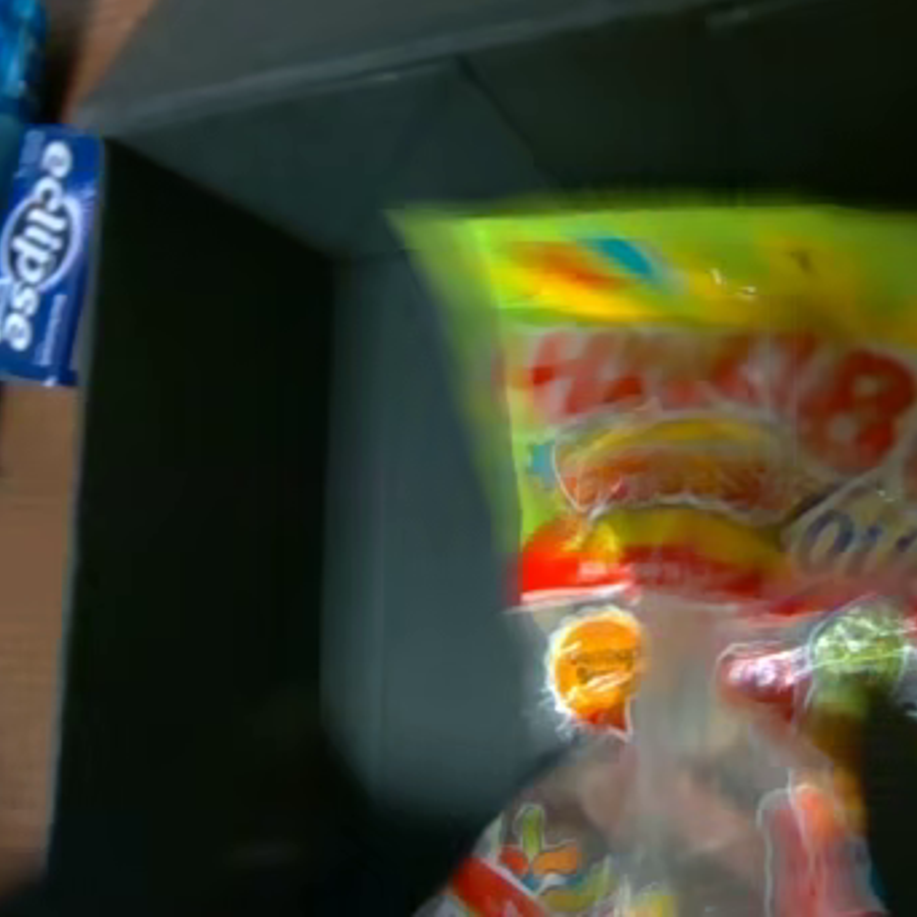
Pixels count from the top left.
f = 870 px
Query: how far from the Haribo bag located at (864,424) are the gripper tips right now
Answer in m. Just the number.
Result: 0.093
